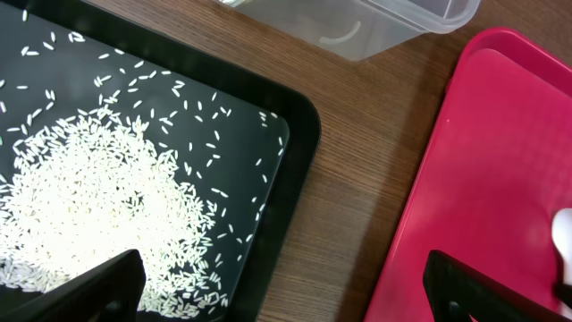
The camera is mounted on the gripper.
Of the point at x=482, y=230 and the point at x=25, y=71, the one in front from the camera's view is the point at x=25, y=71.
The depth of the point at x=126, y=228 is 0.20m.
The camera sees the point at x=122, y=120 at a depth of 0.19m.
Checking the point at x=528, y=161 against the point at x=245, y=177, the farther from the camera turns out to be the point at x=528, y=161.
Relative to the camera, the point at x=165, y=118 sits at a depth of 0.20m.
